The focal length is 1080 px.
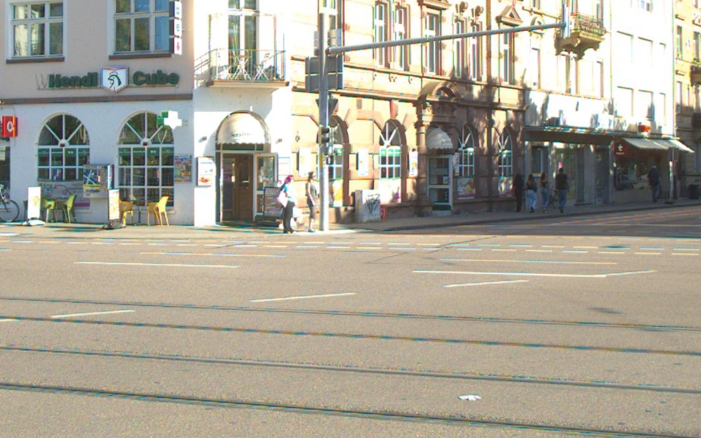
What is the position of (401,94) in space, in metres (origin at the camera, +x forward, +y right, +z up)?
(40.05, 1.88, 4.39)

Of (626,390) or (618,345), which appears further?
(618,345)

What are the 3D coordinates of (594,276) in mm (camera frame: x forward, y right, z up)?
(15403, 3361, -748)

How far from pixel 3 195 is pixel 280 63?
986cm

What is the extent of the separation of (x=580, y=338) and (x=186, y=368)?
11.6ft

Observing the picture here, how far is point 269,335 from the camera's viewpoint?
972cm

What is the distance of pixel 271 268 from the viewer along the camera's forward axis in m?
16.8

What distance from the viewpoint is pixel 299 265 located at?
56.5 feet

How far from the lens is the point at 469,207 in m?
45.4

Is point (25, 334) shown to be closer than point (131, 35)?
Yes

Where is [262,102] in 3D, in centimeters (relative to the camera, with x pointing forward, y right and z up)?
(3367, -276, 348)

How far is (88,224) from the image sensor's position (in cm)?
3335

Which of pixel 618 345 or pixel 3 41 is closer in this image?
pixel 618 345

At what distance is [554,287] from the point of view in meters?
13.8

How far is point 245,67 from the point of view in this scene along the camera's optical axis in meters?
32.9

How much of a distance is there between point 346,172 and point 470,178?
9.99m

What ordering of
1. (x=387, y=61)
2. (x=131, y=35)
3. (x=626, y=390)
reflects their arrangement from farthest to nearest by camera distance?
1. (x=387, y=61)
2. (x=131, y=35)
3. (x=626, y=390)

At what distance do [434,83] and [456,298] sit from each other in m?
30.0

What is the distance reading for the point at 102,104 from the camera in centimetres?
3405

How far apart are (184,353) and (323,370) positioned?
4.56 feet

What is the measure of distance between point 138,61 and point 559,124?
2442cm

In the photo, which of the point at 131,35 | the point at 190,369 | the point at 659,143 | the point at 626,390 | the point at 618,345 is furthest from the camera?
the point at 659,143

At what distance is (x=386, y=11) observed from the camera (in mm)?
39864
